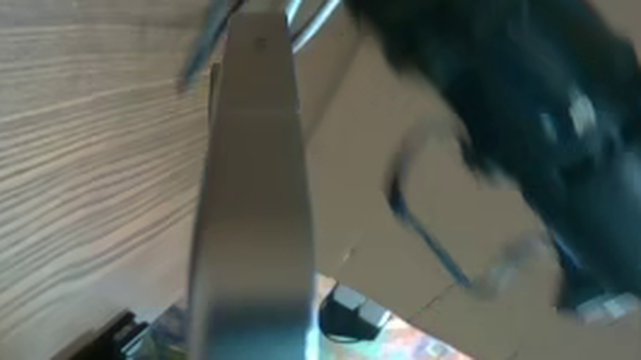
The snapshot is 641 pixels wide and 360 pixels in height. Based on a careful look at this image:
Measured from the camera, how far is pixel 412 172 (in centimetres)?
90.9

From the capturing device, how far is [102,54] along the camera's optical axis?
316mm

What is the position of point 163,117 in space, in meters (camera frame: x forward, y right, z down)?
(0.424, -0.086, -0.034)

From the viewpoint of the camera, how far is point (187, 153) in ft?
1.66

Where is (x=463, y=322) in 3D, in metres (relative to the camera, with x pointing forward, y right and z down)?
(0.931, 0.165, 0.169)

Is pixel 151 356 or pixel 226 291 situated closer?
pixel 226 291

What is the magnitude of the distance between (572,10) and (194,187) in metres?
0.36

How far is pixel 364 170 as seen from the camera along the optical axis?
0.93 metres

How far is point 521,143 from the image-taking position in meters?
0.26

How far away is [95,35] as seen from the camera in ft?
0.99

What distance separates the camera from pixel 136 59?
34.8 centimetres

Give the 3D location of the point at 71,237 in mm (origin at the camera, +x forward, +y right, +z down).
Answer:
(393, -129, 30)

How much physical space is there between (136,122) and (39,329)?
138 millimetres

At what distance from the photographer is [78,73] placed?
0.31 meters

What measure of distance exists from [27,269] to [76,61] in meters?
0.12

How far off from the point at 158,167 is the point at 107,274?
0.267 feet

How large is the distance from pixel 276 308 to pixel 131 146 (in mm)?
361

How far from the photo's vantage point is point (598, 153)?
254 millimetres

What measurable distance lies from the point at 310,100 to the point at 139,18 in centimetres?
47.1
